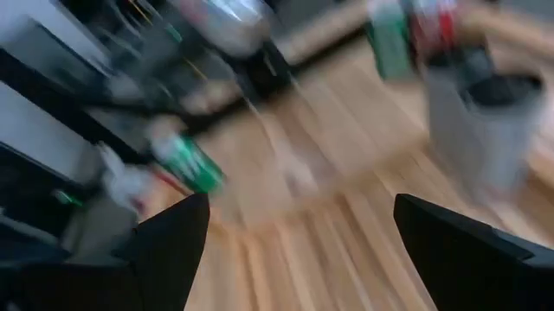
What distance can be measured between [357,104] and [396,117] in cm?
7.9

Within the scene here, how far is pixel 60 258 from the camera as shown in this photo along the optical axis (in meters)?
1.176

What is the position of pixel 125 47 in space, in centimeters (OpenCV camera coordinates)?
(-147.3, -101.0, 259.4)

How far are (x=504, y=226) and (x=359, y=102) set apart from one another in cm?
28.9

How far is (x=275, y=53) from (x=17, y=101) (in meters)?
3.186

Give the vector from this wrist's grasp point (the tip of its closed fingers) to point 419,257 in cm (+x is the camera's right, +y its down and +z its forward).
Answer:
(3.4, 1.5, -1.9)

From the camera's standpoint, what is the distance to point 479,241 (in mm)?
67

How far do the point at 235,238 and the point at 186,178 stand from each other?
0.135m

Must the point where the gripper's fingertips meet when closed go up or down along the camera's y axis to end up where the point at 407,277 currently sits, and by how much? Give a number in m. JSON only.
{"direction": "down", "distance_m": 0.118}

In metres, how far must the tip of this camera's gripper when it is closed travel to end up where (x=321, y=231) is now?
0.293

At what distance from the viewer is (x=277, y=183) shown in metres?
0.474

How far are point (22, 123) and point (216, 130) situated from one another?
2968mm

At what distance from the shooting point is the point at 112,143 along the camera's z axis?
0.608 metres

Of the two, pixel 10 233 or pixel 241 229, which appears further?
pixel 10 233

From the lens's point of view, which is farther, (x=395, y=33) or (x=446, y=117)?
(x=395, y=33)

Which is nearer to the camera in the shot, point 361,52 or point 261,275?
point 261,275

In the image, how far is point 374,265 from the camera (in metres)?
0.329

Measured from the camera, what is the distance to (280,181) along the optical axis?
472 millimetres

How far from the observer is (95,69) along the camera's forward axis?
9.187 feet

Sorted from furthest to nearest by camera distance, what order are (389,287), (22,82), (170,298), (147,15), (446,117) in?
(147,15) > (22,82) > (389,287) > (446,117) > (170,298)

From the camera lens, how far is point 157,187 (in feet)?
1.403

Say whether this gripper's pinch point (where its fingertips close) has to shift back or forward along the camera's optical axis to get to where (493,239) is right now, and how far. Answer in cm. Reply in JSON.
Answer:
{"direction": "back", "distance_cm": 4.1}

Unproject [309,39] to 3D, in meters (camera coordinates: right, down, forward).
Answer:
(0.069, -0.293, 0.708)

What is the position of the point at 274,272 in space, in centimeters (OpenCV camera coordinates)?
(-1.0, 16.0, 37.8)

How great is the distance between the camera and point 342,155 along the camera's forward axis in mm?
450

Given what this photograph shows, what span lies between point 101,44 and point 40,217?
83.92 inches

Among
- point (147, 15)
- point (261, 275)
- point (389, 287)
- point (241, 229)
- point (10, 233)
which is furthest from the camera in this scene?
point (147, 15)
